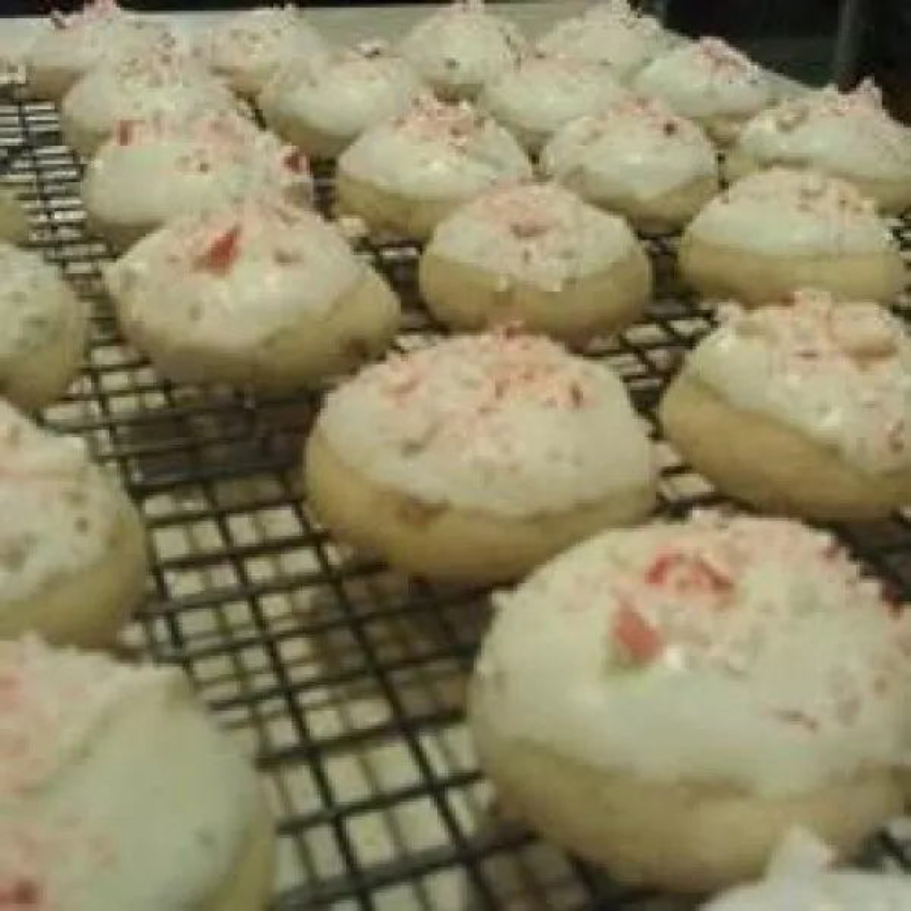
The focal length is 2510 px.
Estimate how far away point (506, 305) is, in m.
0.42
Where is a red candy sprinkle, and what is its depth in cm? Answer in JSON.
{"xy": [636, 636], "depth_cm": 29.3}
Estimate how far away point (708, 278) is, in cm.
44.1
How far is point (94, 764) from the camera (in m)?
0.27
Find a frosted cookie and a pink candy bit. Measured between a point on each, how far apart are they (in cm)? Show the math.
Frosted cookie: at (479, 456), depth ≈ 34.2 cm
Pink candy bit: at (687, 574), depth ≈ 30.0 cm
Gap in the image plane ≈ 2.8 cm
Depth gap = 34.2 − 30.0 = 4.2 cm
Straight-line distance = √(gap in the image plane² + depth gap²) = √(2.8² + 4.2²) = 5.0 cm
